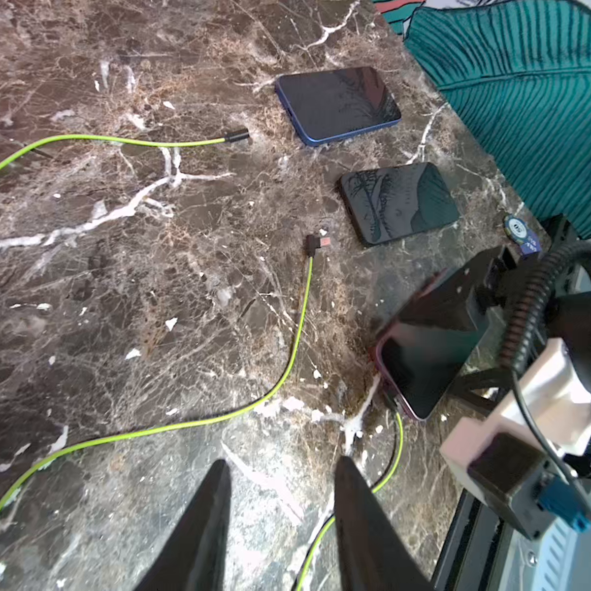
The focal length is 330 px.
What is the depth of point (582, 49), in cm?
39.9
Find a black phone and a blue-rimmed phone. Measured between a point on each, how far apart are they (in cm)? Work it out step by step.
Black phone: at (399, 203), depth ≈ 33.8 cm
Blue-rimmed phone: at (338, 103), depth ≈ 34.3 cm
Gap across the image ≈ 11.6 cm
Depth gap = 34.3 − 33.8 = 0.5 cm
Straight-line distance = √(gap across the image² + depth gap²) = √(11.6² + 0.5²) = 11.6 cm
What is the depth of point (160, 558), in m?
0.063
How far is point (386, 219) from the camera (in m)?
0.324
